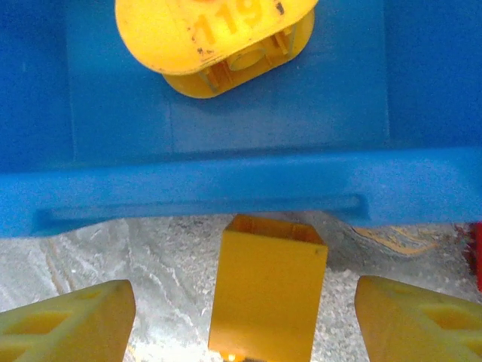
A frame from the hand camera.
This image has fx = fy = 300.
Input: Measured horizontally, which side edge of the photo is a shorter distance from the blue bin at [362, 132]: right or left?
Output: Right.
Input: Suppose the image is mirrored across its vertical midline. Is the blue bin at [362, 132] then right or left of centre?
Output: Left.
